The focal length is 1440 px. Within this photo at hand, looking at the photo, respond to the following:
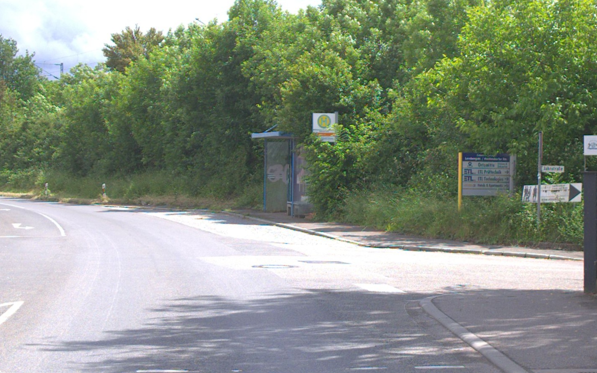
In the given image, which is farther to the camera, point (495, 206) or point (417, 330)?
point (495, 206)

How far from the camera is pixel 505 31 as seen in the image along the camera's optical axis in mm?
35248

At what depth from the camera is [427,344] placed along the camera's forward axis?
1252 centimetres

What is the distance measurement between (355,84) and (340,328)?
32651 mm

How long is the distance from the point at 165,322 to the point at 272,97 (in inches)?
1844

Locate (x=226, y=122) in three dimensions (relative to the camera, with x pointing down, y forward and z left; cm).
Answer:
(-273, 6206, 310)

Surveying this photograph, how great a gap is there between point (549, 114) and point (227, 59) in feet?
93.3

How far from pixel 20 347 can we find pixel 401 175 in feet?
102

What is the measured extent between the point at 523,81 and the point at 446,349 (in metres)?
25.4

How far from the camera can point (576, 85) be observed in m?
35.9

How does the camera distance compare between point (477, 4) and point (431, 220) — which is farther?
point (477, 4)

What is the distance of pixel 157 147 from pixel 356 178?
33517 mm

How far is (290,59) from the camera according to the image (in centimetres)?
5495

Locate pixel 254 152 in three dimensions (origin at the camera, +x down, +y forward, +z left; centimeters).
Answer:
(-143, 6118, 186)

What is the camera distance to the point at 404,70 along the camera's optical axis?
47369 mm

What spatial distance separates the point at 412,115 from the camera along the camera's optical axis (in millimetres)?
44053

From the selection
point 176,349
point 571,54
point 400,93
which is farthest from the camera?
point 400,93

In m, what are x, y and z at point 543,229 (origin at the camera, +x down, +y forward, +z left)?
(1.00, 33.56, -5.68)

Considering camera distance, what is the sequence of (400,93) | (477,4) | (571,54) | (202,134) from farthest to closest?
1. (202,134)
2. (400,93)
3. (477,4)
4. (571,54)

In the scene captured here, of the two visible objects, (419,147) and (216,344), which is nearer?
(216,344)

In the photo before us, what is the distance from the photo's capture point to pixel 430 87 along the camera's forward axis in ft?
125

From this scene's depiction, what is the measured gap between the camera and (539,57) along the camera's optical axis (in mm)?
35374

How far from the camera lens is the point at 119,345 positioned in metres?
12.6
